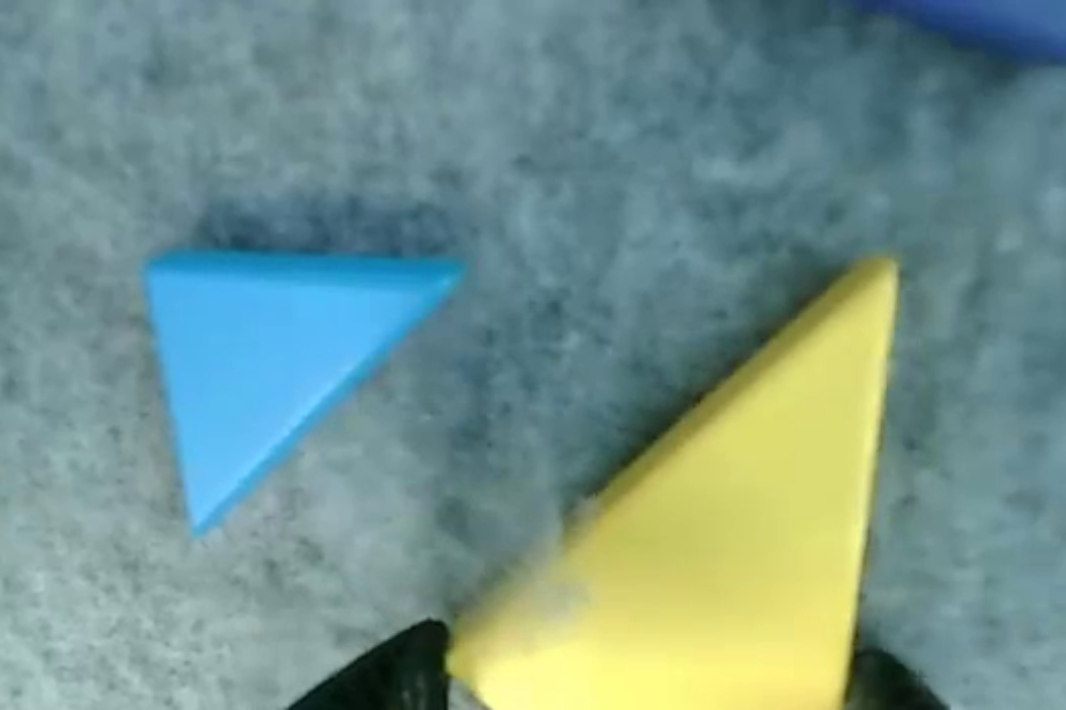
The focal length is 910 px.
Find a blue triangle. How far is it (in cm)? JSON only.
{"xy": [267, 337], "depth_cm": 9.8}
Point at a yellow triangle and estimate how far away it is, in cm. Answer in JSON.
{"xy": [671, 660], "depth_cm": 10.9}
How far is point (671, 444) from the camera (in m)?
0.103
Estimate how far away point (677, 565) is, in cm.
10.5
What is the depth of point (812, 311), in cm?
9.6
